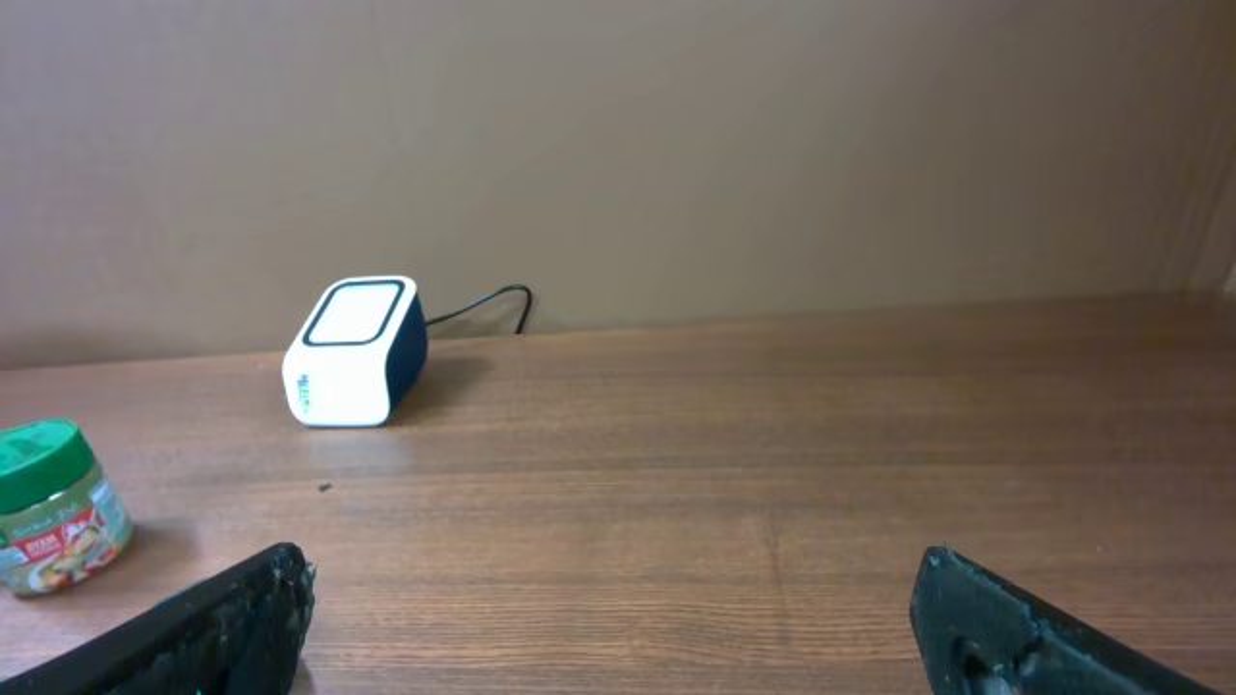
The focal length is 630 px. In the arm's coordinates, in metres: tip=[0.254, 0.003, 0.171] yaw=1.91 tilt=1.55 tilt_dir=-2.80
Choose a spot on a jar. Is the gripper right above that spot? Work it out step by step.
Jar: pixel (66, 528)
Going straight down, the gripper lands: below the image
Offset right in the image ~ -0.328 m
Offset up in the image ~ 0.205 m
Image right, in the arm's axes = (cos(yaw), sin(yaw)) = (cos(1.91), sin(1.91)) = (-0.333, 0.943)
Image up, in the arm's axes = (-sin(yaw), cos(yaw)) = (-0.943, -0.333)
Move = offset right * image right + offset up * image up = -0.328 * (-0.333, 0.943) + 0.205 * (-0.943, -0.333) = (-0.084, -0.378) m
New position = tip + move = (0.254, 0.003) + (-0.084, -0.378) = (0.170, -0.375) m
Distance to move = sqrt((-0.084)**2 + (-0.378)**2) = 0.387 m
Lined up (within 0.02 m)? 0.387 >= 0.02, so no
